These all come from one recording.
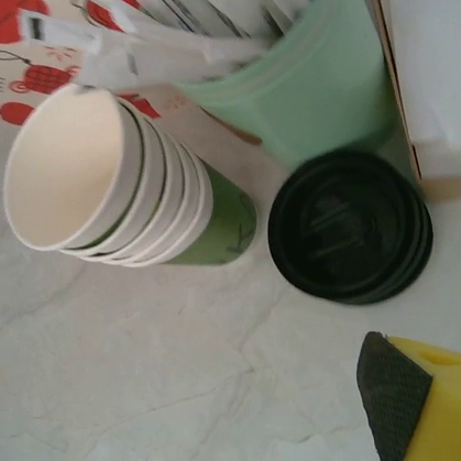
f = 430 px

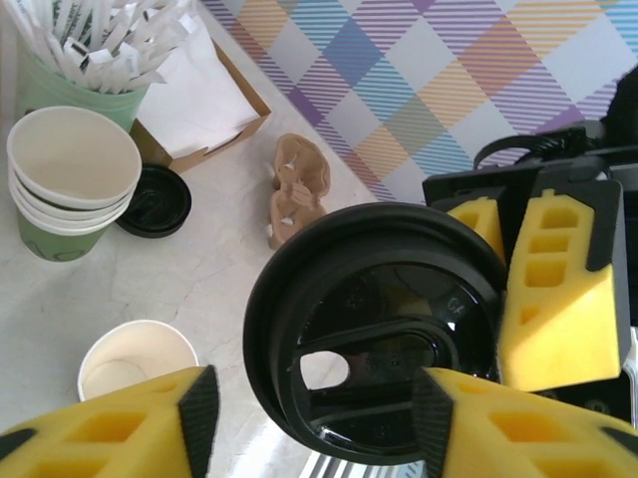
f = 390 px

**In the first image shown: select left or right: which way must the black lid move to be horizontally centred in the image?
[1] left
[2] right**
1

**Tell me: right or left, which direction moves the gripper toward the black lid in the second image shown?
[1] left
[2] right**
1

